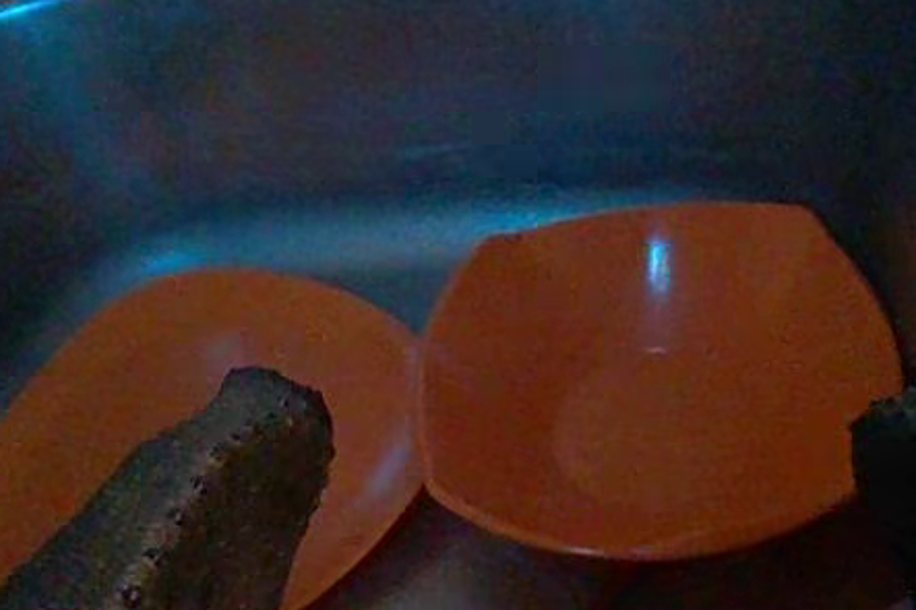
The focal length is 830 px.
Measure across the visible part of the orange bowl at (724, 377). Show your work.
Actual size ≈ 17.9 cm
Edges: (421, 405), (899, 361)
Size in pixels = sqrt((899 - 421)^2 + (405 - 361)^2) = 480 px
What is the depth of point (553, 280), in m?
0.381
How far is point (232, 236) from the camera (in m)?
0.466
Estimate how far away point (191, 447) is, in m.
0.072
